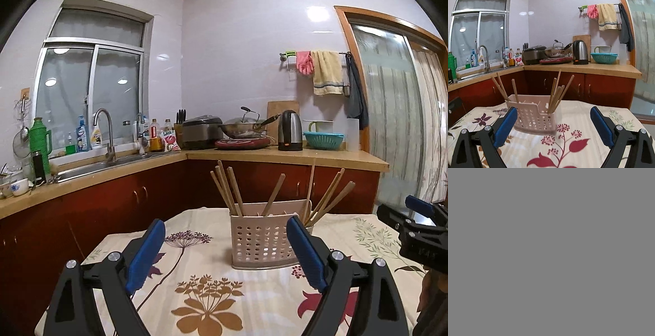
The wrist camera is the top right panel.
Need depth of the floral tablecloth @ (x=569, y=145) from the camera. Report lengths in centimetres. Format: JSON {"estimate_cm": 28.1}
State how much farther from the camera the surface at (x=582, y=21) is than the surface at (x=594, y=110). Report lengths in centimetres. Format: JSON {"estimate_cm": 93.4}
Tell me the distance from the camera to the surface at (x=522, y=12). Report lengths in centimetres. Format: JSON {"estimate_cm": 147.1}
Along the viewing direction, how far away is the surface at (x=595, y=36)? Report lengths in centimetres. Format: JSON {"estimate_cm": 100.4}
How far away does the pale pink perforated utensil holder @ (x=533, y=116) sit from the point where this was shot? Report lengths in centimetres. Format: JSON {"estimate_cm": 31.9}
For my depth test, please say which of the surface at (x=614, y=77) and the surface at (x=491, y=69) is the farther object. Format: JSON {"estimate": "surface at (x=491, y=69)"}
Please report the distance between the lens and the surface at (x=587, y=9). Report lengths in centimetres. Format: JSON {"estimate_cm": 89.8}
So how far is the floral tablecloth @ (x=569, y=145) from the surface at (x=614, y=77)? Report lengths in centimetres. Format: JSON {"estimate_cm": 50.3}
